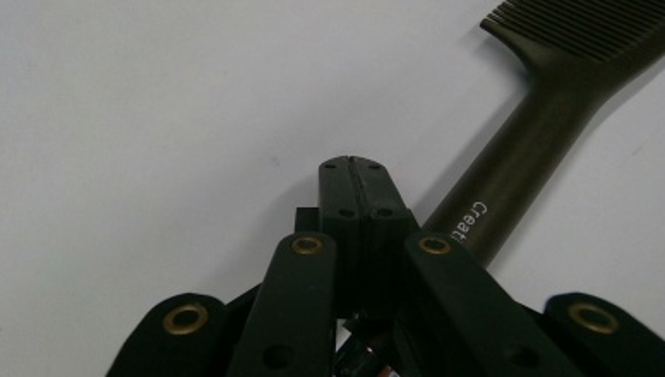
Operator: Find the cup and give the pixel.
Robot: The camera can't see the cup from here.
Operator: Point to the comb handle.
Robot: (516, 144)
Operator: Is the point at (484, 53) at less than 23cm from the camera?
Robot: yes
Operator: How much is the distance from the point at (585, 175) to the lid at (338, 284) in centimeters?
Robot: I'd need a view that shows the lid, and this one doesn't.
